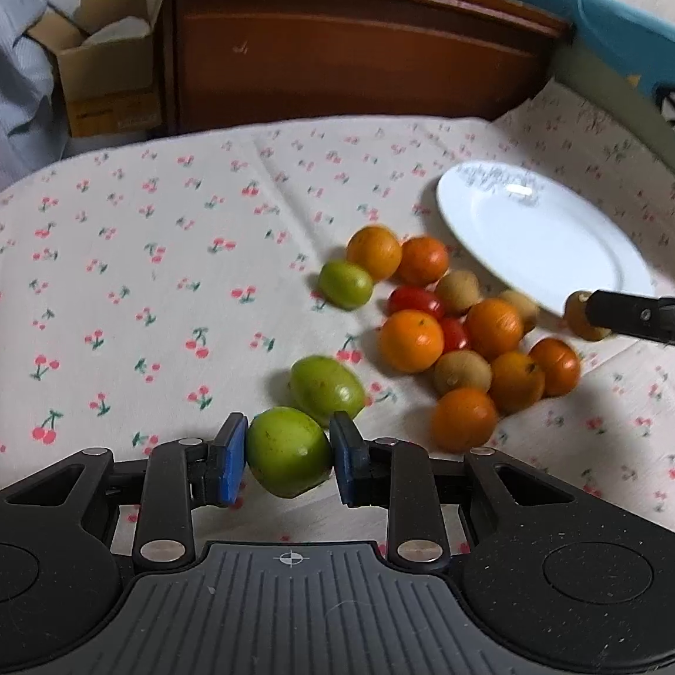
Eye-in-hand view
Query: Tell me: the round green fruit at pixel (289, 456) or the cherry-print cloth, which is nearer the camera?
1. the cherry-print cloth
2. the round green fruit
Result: 2
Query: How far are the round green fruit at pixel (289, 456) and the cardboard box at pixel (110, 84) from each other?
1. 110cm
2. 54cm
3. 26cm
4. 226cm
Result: 2
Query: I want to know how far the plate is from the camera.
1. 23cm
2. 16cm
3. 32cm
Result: 3
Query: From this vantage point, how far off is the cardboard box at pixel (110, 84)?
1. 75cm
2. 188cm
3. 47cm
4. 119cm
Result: 3
